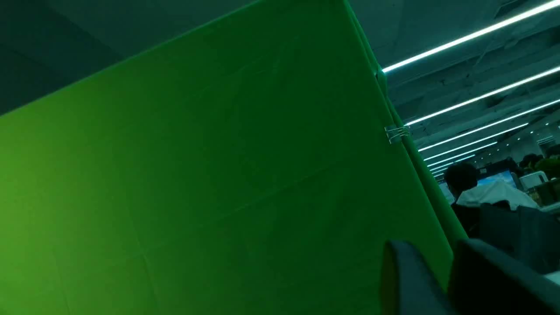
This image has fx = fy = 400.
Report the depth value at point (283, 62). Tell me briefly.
The camera is separated from point (283, 62) by 79.4 cm.
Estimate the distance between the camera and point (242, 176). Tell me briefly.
Point (242, 176) sits 76.8 cm from the camera.
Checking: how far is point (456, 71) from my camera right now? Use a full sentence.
From the look of it, point (456, 71) is 484.4 cm from the camera.
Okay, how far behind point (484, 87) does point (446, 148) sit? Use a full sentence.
Seen from the camera, point (446, 148) lies further off than point (484, 87) by about 112.9 cm.
